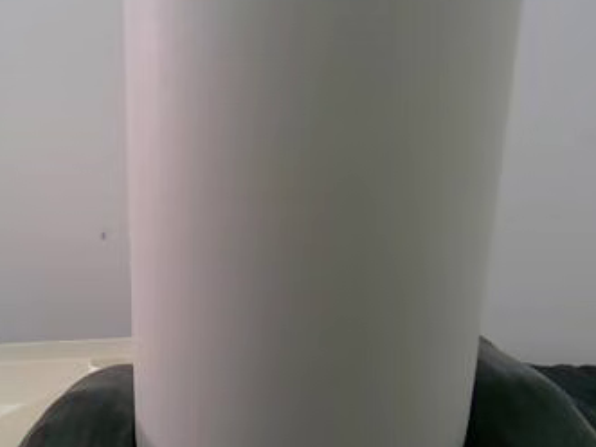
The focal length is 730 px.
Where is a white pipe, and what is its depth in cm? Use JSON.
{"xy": [319, 31], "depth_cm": 5.5}
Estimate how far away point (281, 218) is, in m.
0.058
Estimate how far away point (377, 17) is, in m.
0.055
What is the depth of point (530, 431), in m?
0.066
